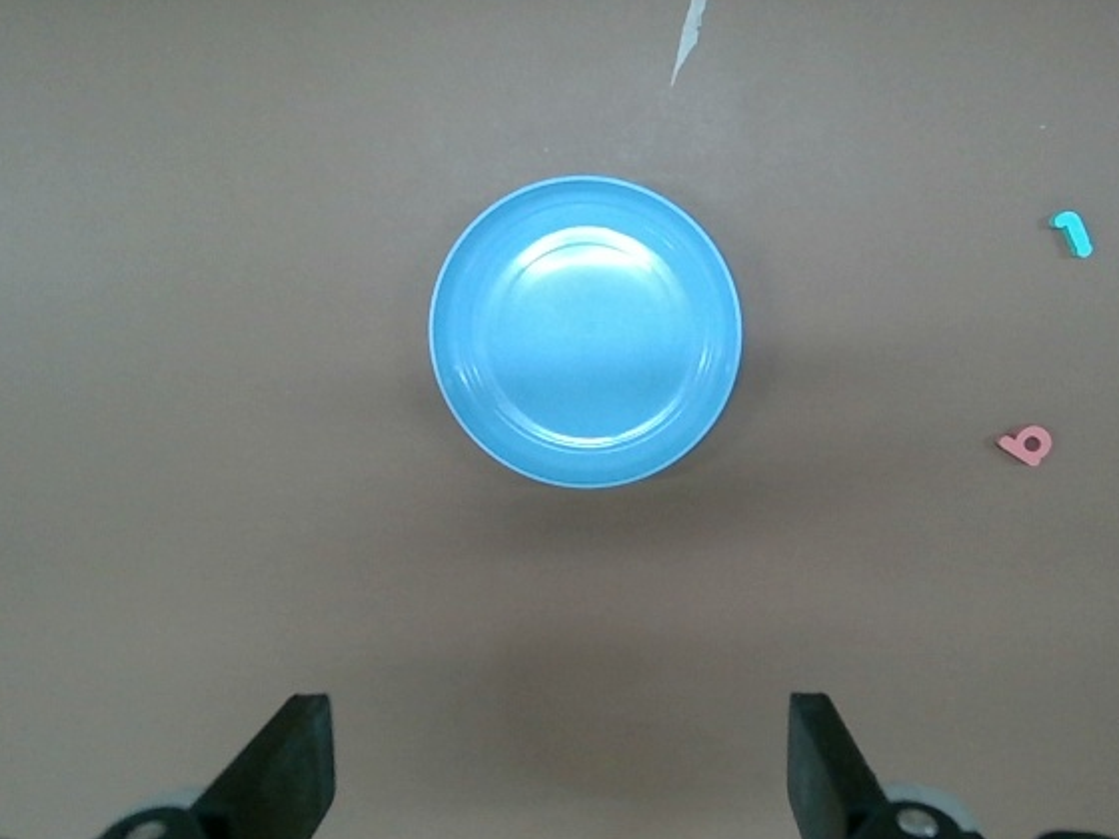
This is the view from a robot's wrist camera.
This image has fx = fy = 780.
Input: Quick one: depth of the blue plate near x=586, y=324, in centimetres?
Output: around 50.9 cm
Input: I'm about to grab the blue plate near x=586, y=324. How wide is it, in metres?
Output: around 0.197 m
